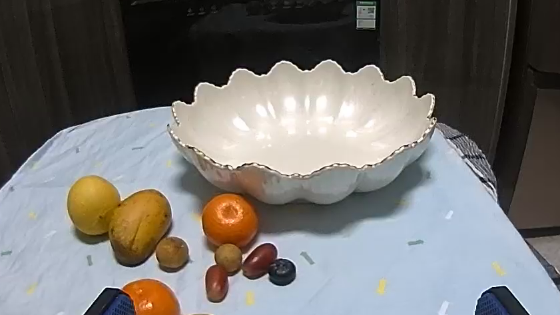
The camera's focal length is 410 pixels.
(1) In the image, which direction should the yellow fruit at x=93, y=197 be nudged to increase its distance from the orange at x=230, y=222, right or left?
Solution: left
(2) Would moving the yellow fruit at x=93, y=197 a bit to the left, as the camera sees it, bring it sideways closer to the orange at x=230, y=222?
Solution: no
